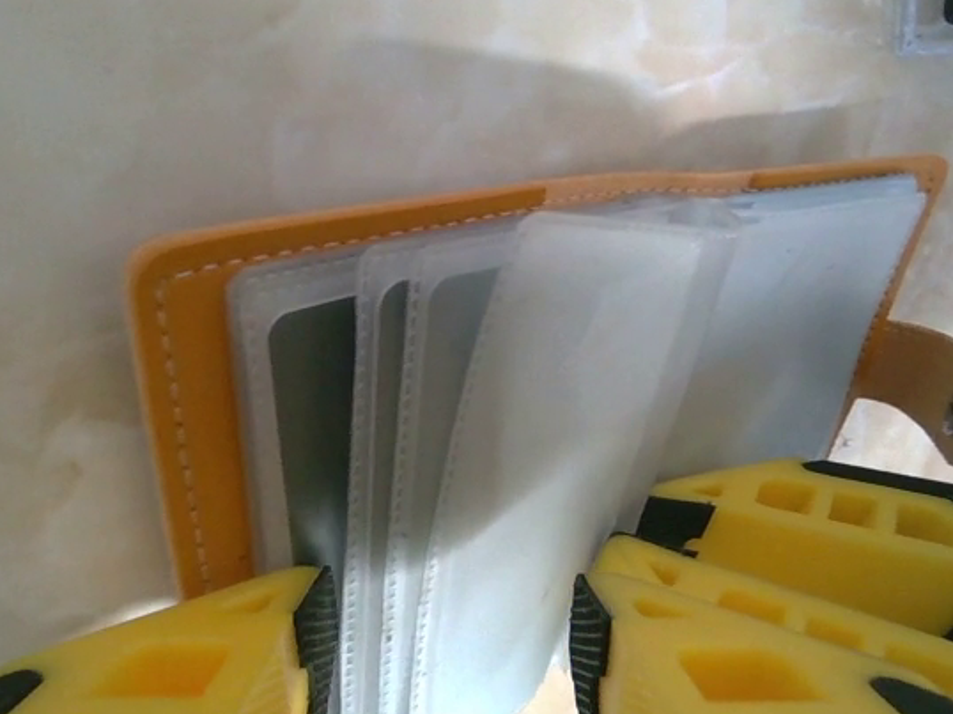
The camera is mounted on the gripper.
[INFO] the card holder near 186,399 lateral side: left
